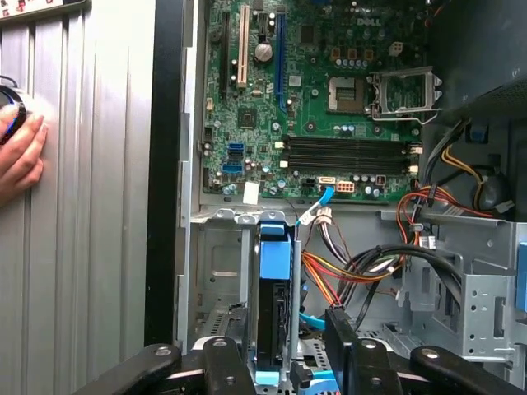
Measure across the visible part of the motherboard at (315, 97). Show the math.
Physical size: about 24.3 cm
Endpoints: (206, 92), (427, 103)
Size in the image = sqrt((427 - 206)^2 + (103 - 92)^2) = 221 px
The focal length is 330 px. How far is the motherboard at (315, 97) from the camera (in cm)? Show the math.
Distance from the camera = focal length * physical size / size in the image = 330 * 24.3 / 221 = 36.3 cm
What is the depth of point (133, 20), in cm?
38.3
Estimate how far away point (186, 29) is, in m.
0.213
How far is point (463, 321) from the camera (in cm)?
22.5
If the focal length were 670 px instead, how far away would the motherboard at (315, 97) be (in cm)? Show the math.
Distance from the camera = focal length * physical size / size in the image = 670 * 24.3 / 221 = 73.7 cm
